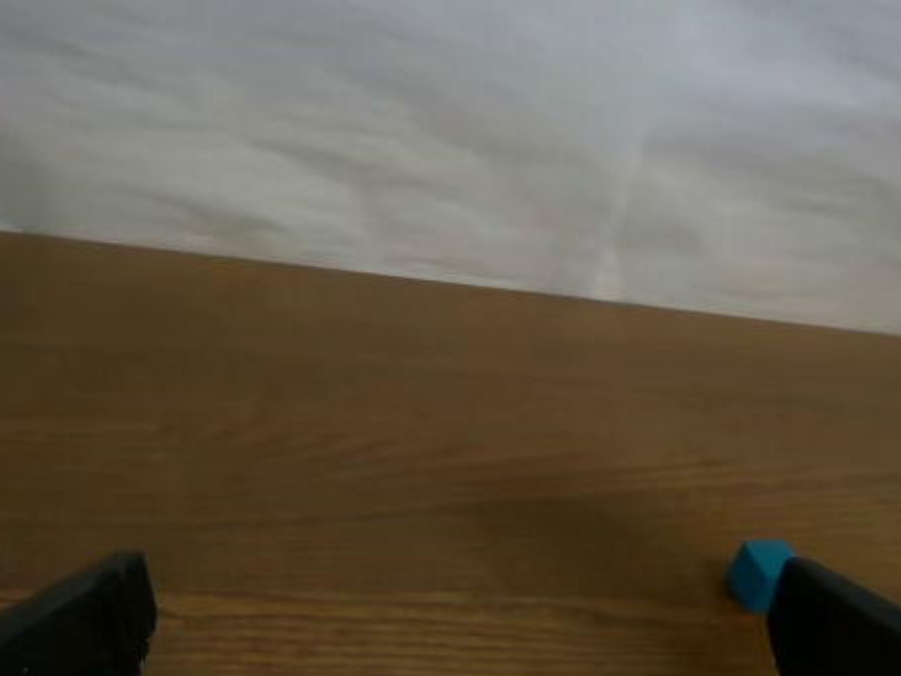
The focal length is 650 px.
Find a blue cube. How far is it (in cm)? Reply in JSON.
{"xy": [760, 559], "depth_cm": 34.2}
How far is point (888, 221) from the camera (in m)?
0.677
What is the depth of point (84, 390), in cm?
40.2
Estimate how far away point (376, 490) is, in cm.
37.3
